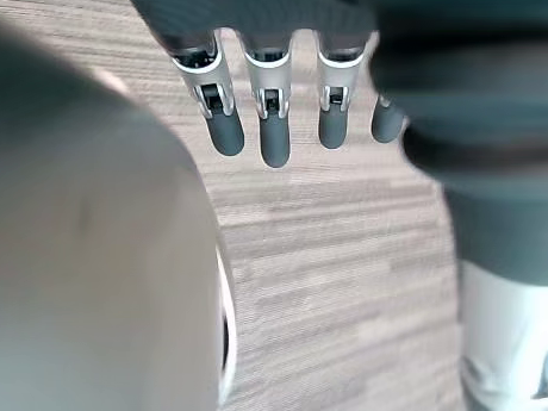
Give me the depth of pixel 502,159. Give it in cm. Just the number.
6.1
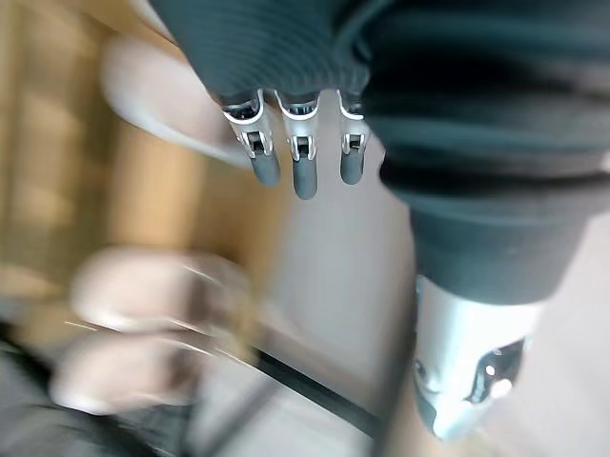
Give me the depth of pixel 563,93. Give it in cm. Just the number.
4.0
